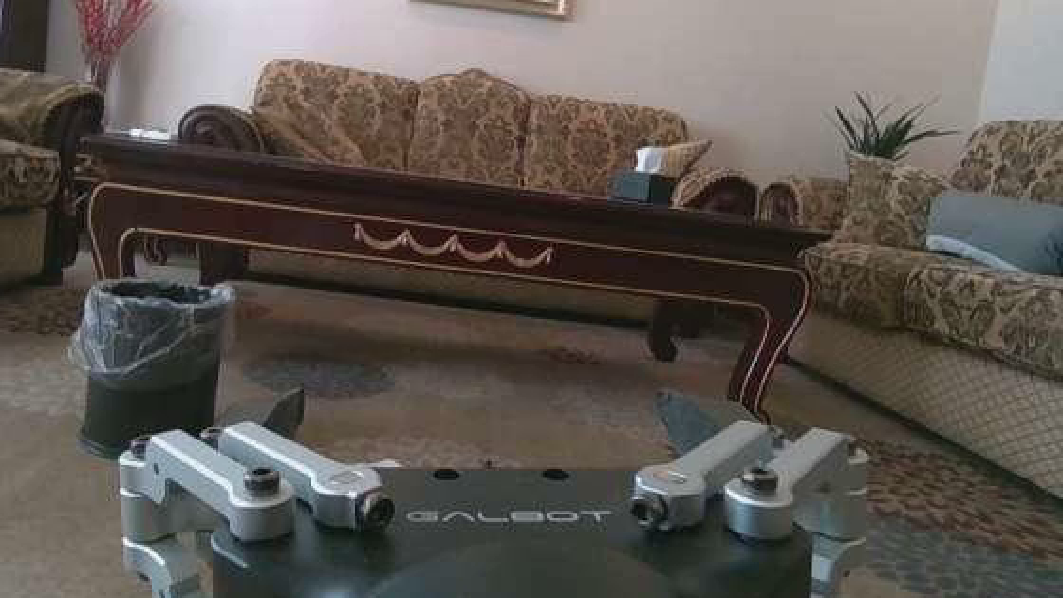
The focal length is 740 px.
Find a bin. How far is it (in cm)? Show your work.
Location: (154, 363)
Edges: (84, 364), (218, 375)
Span in the image = sqrt((218 - 84)**2 + (375 - 364)**2) = 134 px
Physical span ~ 21.0 cm
Distance from the camera = focal length * physical span / span in the image = 740 * 21.0 / 134 = 116.0 cm
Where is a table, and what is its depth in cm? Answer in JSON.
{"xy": [456, 230], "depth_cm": 165.4}
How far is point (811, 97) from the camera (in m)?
3.691
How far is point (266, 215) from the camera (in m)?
1.645
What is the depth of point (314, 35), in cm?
365.2
